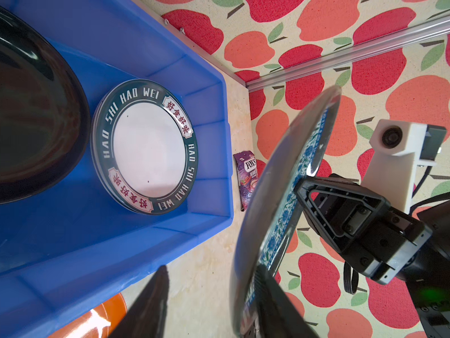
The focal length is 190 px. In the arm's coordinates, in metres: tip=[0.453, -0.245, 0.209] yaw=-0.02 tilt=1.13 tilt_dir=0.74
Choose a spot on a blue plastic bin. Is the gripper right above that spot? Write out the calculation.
Blue plastic bin: pixel (43, 255)
Where the gripper would land: (211, 274)
Offset right in the image ≈ -0.010 m
Offset up in the image ≈ -0.011 m (measured in the arm's xy plane; from this camera angle, the point appears above the landing spot)
Image right, in the arm's axes = (cos(yaw), sin(yaw)) = (cos(-0.02), sin(-0.02)) = (1.000, -0.020)
Image up, in the arm's axes = (-sin(yaw), cos(yaw)) = (0.020, 1.000)
Move = offset right · image right + offset up · image up = -0.010 · (1.000, -0.020) + (-0.011) · (0.020, 1.000) = (-0.010, -0.011) m
Goal = tip + move = (0.453, -0.245) + (-0.010, -0.011) = (0.443, -0.256) m
Distance to move = √((-0.010)² + (-0.011)²) = 0.015 m
Lined up (within 0.02 m)? 0.015 < 0.02, so yes
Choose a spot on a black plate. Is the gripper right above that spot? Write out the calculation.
Black plate: pixel (18, 120)
Where the gripper would land: (211, 274)
Offset right in the image ≈ -0.049 m
Offset up in the image ≈ 0.100 m
Image right, in the arm's axes = (cos(yaw), sin(yaw)) = (cos(-0.02), sin(-0.02)) = (1.000, -0.020)
Image up, in the arm's axes = (-sin(yaw), cos(yaw)) = (0.020, 1.000)
Move = offset right · image right + offset up · image up = -0.049 · (1.000, -0.020) + 0.100 · (0.020, 1.000) = (-0.047, 0.101) m
Goal = tip + move = (0.453, -0.245) + (-0.047, 0.101) = (0.406, -0.144) m
Distance to move = √((-0.047)² + 0.101²) = 0.111 m
Lined up (within 0.02 m)? 0.111 ≥ 0.02, so no
